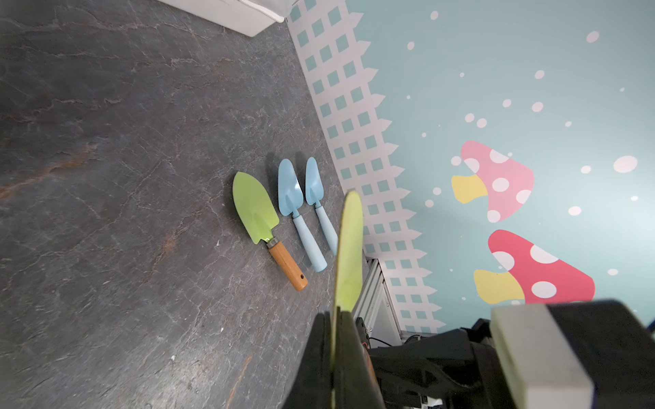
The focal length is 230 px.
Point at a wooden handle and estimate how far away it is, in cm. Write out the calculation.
Pixel: (278, 252)
Opposite edges: (274, 245), (304, 288)
Size in pixels = √((304 − 274)² + (288 − 245)²) = 52 px
Physical size ≈ 7.9 cm
Depth = focal length × physical size ÷ size in pixels = 230 × 7.9 ÷ 52 = 34.9 cm
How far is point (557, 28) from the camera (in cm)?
41.9
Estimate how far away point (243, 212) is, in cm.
32.1
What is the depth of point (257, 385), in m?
0.30
